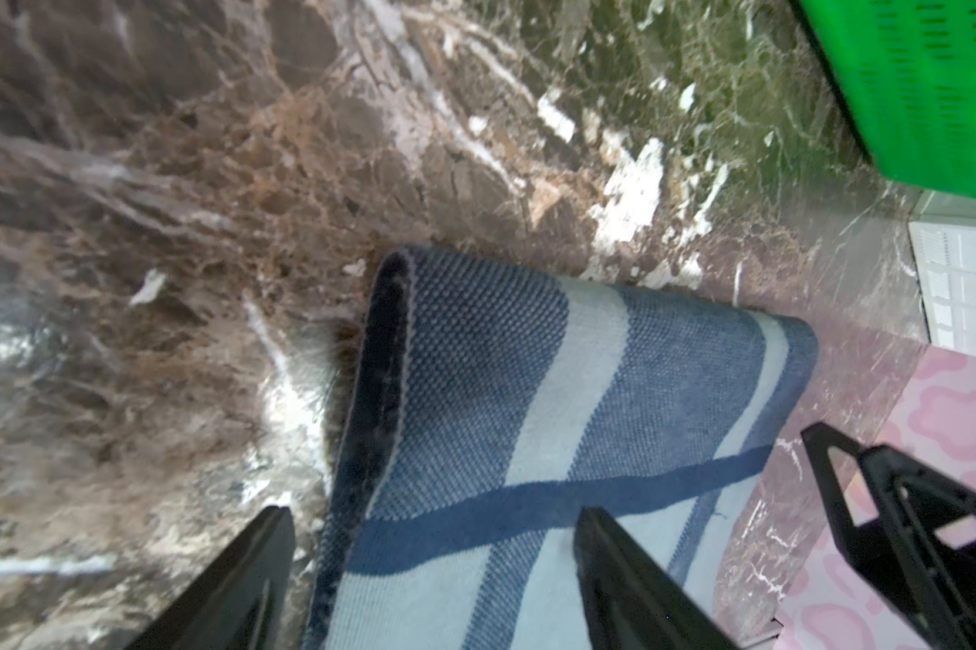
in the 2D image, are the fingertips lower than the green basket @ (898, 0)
Yes
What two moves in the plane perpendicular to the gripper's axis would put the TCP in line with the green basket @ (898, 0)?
17.3 cm right and 11.6 cm up
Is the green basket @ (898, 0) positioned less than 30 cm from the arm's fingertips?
Yes
